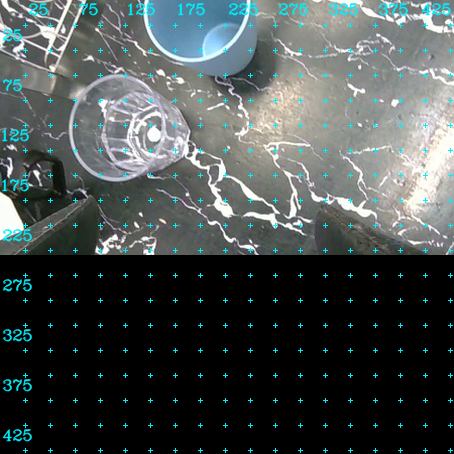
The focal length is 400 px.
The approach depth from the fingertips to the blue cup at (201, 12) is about 24.1 centimetres.
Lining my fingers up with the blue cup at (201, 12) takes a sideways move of 0.6 centimetres to the left.
